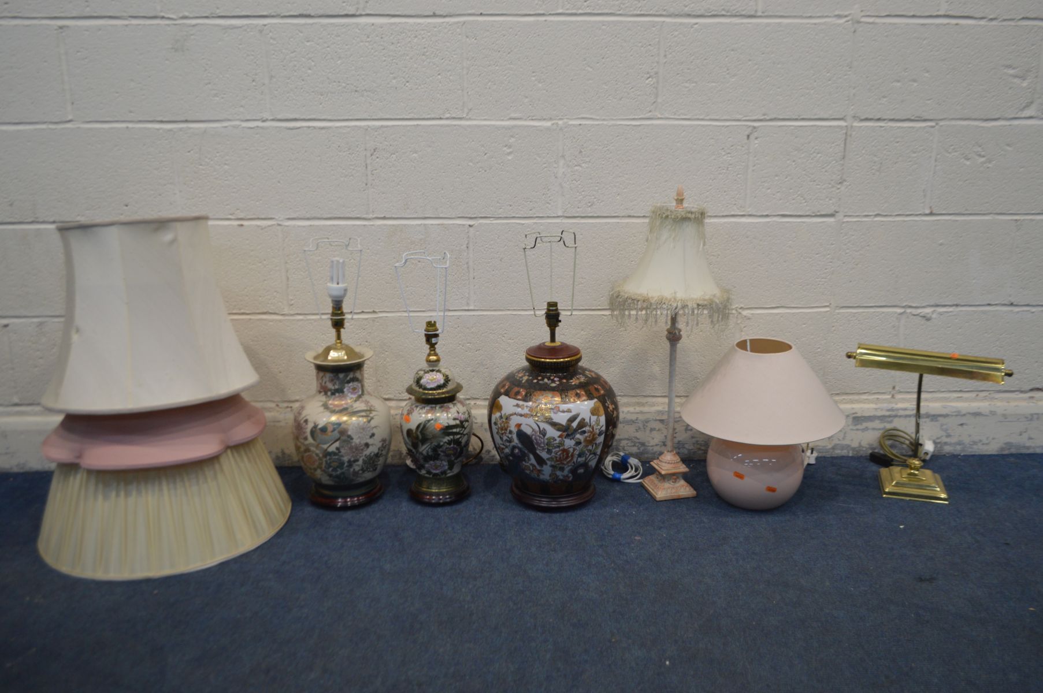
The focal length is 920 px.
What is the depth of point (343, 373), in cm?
188.4
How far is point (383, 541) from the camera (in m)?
1.833
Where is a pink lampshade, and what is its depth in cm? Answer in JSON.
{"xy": [763, 398], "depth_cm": 187.3}
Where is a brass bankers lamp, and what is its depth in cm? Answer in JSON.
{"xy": [920, 365], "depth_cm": 195.3}
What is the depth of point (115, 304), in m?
1.685
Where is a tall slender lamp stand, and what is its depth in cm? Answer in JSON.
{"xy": [672, 298], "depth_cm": 185.2}
